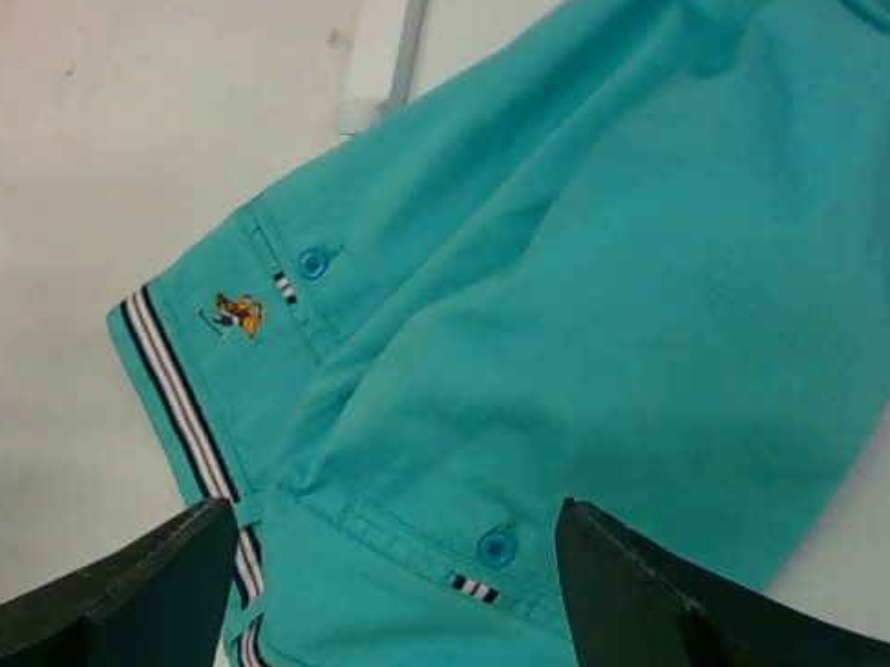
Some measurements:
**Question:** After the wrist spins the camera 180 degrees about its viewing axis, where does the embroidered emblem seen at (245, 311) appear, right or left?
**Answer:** right

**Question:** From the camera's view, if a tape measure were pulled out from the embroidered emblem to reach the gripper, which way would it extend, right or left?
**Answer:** right

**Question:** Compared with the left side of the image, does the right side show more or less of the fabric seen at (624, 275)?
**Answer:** more

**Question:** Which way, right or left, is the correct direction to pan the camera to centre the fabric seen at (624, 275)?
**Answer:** right

